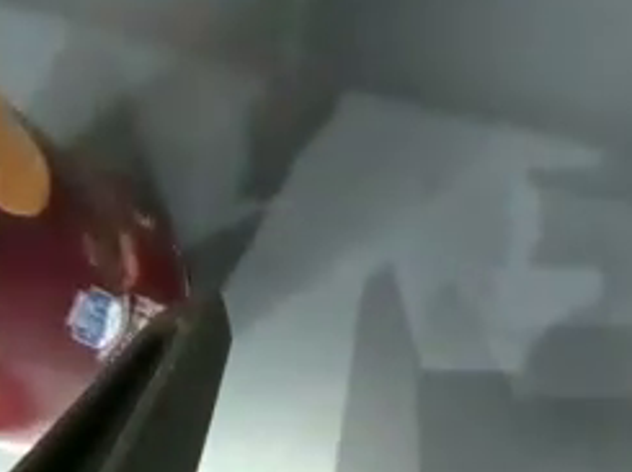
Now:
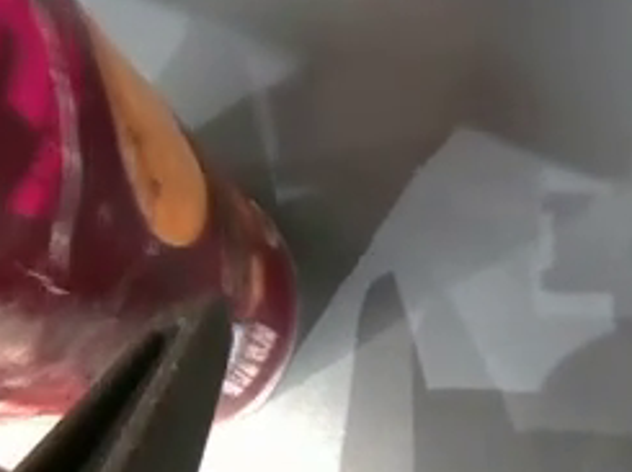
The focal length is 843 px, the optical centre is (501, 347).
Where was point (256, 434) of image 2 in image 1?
out of view
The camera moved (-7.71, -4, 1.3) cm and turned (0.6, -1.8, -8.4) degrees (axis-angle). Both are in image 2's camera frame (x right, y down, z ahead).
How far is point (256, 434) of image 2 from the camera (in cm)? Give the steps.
Match in image 1: out of view, so can't triangulate
Depth by eye ~ 20.7 cm
